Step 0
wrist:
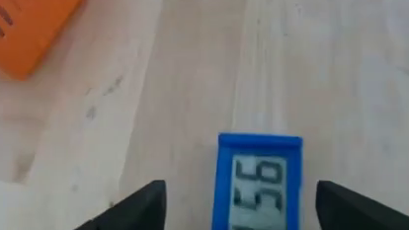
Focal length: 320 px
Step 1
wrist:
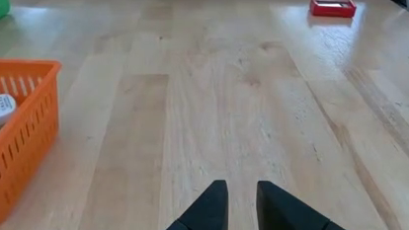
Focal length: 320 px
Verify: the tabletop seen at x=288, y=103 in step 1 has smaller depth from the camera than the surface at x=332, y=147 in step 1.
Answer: no
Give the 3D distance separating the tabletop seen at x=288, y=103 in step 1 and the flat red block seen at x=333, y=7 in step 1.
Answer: 25.7 cm
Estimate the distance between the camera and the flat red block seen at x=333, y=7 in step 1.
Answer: 47.3 cm
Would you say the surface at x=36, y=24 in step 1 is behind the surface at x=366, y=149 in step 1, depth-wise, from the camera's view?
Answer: yes
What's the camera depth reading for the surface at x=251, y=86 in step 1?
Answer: 31.8 cm
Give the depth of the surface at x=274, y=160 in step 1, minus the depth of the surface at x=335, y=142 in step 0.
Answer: 9.5 cm
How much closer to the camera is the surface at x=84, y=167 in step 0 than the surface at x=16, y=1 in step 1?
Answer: 36.5 cm
